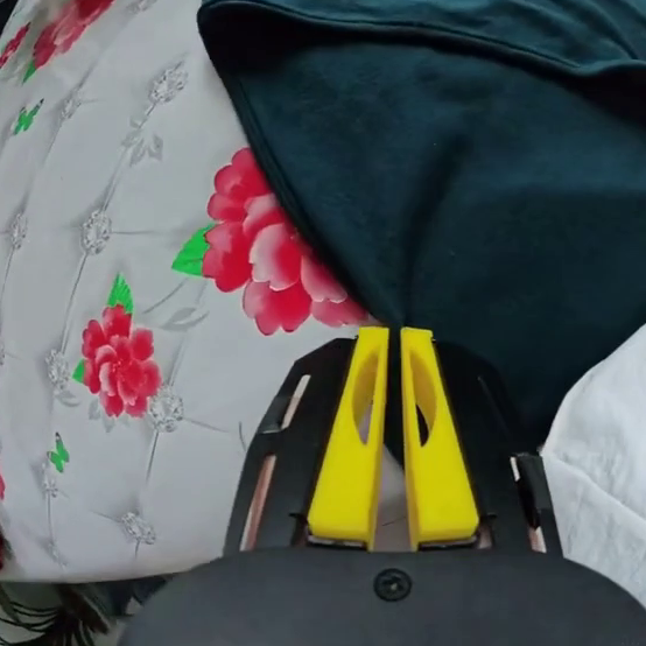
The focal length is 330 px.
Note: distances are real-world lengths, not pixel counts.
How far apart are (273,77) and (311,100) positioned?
36 mm

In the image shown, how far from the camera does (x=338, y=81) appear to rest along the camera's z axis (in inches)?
7.33

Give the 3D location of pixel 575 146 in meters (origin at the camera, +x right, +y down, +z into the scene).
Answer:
(0.163, -0.124, 0.157)

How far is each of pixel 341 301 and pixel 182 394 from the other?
125 mm

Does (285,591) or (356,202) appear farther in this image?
(356,202)

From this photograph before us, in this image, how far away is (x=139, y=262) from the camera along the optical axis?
218 millimetres

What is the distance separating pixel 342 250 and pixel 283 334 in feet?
0.20

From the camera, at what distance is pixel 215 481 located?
0.700ft

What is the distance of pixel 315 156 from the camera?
18.8cm

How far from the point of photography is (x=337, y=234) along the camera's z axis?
0.19 metres

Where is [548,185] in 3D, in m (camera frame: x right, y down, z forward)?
(0.135, -0.088, 0.160)

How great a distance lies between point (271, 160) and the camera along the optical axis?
0.19 meters

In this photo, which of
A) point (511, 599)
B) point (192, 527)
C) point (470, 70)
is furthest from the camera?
point (192, 527)

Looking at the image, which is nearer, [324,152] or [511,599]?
[511,599]

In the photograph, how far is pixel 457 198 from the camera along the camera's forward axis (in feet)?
0.59

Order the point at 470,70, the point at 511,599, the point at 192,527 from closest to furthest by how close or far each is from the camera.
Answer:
the point at 511,599 → the point at 470,70 → the point at 192,527

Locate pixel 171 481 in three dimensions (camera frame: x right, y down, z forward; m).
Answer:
(-0.118, 0.114, 0.220)

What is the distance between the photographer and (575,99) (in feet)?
0.51

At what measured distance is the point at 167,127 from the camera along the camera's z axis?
0.681 ft

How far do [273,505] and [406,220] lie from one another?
0.17m

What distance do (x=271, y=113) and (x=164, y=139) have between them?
0.273ft

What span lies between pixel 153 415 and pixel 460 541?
0.22 m

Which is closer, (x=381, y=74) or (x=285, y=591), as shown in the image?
(x=285, y=591)
